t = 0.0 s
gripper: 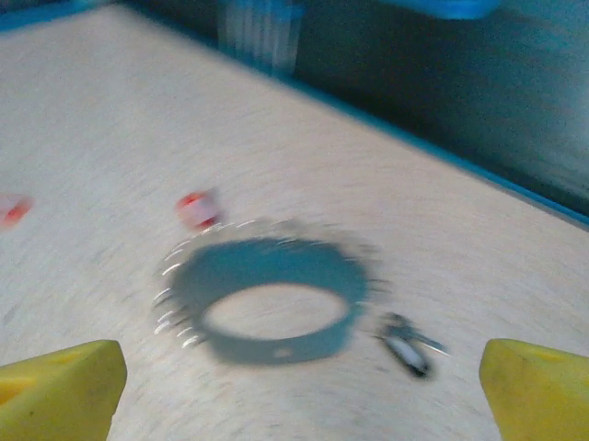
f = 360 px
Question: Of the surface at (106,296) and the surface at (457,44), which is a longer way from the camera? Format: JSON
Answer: {"result": "surface at (457,44)"}

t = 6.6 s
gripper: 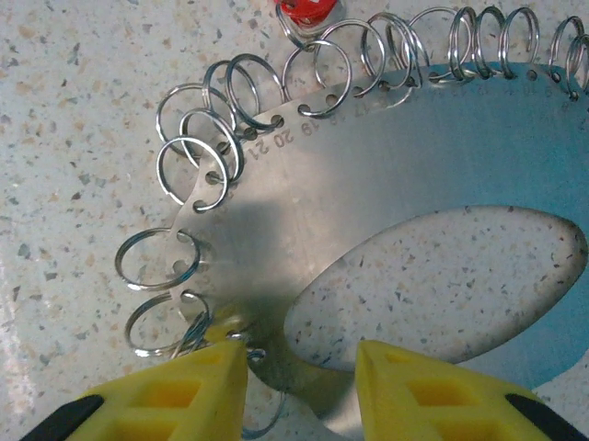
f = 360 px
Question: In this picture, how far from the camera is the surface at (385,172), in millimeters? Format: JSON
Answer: {"result_mm": 123}

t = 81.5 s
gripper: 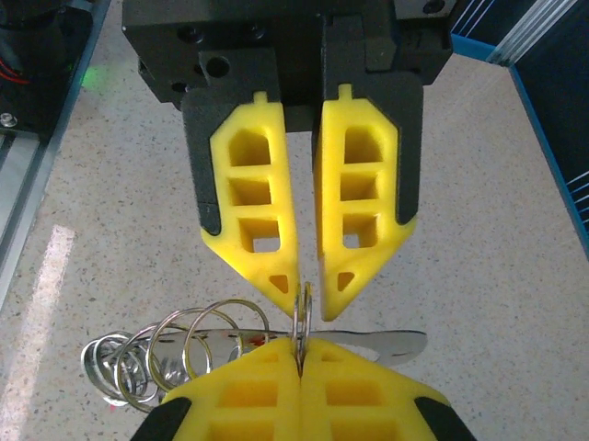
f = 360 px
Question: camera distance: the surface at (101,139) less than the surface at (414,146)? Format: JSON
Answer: {"result": false}

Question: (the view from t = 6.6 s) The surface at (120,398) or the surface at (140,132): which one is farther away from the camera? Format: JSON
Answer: {"result": "surface at (140,132)"}

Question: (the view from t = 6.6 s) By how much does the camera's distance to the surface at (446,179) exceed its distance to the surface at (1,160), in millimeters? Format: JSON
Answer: {"result_mm": 26}

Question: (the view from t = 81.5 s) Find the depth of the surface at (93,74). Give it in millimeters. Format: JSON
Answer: {"result_mm": 418}

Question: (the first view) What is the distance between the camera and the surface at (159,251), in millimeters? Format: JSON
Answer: {"result_mm": 320}

